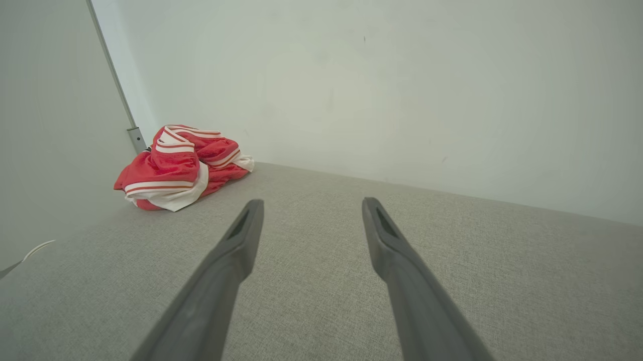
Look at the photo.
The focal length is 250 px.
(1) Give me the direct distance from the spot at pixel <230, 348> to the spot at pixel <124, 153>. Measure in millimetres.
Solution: 1141 mm
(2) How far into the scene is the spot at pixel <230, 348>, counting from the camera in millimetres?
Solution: 191 mm
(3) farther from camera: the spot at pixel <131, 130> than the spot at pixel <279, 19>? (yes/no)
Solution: yes
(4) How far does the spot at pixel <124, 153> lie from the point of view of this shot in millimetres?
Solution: 1014 mm
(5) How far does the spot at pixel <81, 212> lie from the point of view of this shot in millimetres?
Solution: 903 mm
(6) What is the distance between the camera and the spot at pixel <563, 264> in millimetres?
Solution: 233 mm
